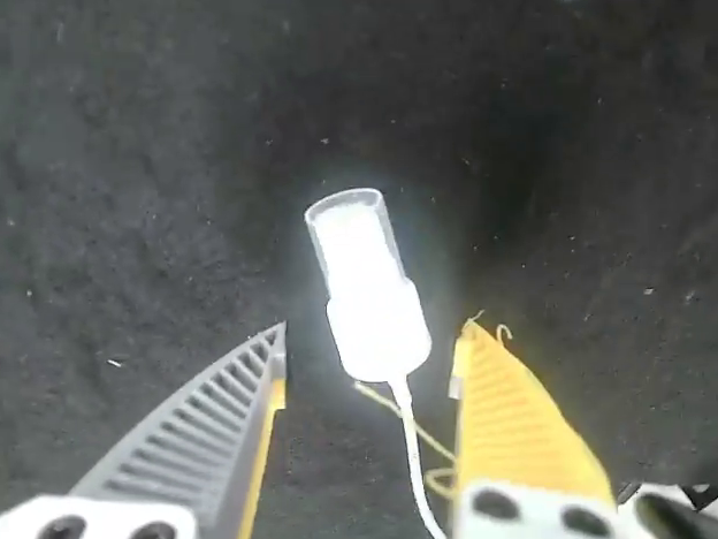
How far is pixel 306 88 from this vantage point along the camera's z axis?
0.350ft

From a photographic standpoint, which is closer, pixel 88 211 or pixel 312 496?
pixel 88 211

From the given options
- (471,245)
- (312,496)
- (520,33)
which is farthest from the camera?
(312,496)

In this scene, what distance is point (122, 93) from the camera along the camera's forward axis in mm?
103

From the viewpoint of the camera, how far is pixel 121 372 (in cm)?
13.9

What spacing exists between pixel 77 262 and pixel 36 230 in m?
0.011

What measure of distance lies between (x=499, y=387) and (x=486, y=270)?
38 mm

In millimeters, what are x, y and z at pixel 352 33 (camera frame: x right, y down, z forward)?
(-1, -46, 102)

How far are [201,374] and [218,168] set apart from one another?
0.044 m

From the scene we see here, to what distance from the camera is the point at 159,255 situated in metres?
0.123

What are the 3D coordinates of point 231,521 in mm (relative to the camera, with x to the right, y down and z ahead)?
(-20, 39, 81)

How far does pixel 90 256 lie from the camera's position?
0.397 ft

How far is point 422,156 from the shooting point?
0.117 meters

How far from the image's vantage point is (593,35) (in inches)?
4.32

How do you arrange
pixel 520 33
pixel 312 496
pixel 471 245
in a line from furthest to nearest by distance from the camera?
pixel 312 496 → pixel 471 245 → pixel 520 33

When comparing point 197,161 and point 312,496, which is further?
point 312,496

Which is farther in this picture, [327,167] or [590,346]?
[590,346]

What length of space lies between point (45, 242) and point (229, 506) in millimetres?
76

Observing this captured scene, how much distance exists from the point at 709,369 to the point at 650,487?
0.052 meters

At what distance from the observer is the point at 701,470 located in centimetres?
18.8

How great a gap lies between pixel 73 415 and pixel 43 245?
53 millimetres

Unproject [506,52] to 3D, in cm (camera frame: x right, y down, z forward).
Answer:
(3.1, -4.5, 10.9)

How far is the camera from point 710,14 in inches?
4.38
